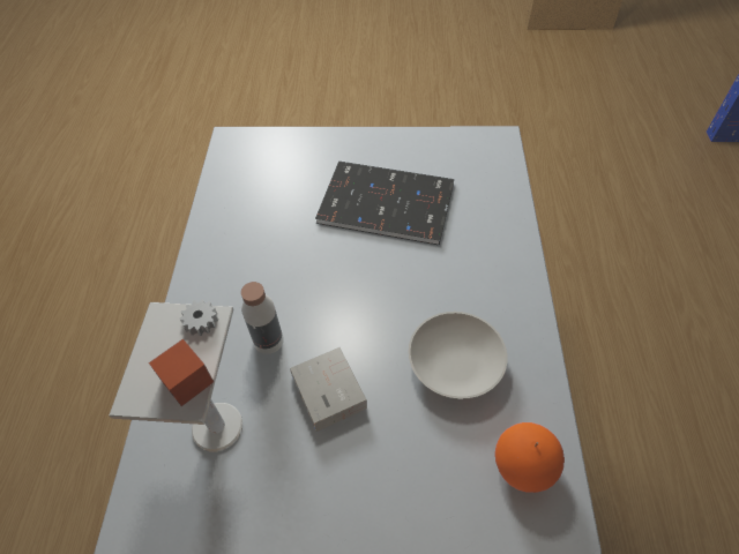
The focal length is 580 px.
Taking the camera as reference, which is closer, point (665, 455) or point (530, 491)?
point (530, 491)

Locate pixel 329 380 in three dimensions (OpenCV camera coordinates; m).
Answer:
(-0.054, 0.140, 0.779)

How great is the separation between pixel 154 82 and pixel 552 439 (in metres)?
2.104

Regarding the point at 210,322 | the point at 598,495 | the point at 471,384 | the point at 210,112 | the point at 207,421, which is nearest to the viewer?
the point at 210,322

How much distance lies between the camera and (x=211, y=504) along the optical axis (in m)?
0.715

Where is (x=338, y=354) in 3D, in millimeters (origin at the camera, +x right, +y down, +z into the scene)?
(-43, 108, 802)

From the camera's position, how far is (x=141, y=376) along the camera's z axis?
0.602m

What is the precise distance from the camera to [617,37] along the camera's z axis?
7.695 ft

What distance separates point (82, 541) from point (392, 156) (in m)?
1.061

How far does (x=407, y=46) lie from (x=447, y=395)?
192.3 centimetres

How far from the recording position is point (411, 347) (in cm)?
80.4

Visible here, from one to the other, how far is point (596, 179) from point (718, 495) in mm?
997

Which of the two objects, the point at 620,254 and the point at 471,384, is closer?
the point at 471,384

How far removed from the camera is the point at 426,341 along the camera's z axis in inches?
32.68

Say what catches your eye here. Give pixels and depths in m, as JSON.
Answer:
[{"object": "gear", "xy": [201, 322], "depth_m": 0.624}, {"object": "box", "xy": [328, 389], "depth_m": 0.772}, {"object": "book", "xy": [386, 202], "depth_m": 0.992}, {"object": "cube", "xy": [181, 372], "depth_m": 0.560}]

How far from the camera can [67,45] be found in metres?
2.406

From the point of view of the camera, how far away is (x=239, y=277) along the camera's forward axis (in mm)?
921

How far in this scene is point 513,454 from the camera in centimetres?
67.5
